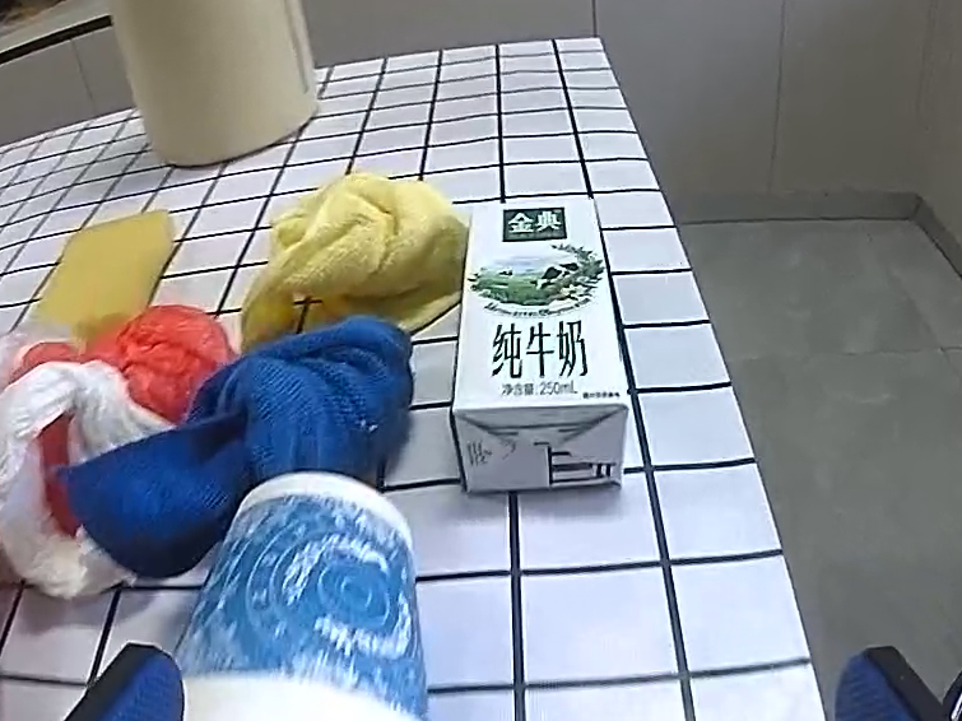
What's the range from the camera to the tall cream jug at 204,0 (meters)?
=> Around 0.401 m.
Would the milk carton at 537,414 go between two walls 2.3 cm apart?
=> Nope.
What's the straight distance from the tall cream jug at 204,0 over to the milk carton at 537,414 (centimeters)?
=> Around 36.3 cm.
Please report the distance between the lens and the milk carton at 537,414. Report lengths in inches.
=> Around 9.1 in.
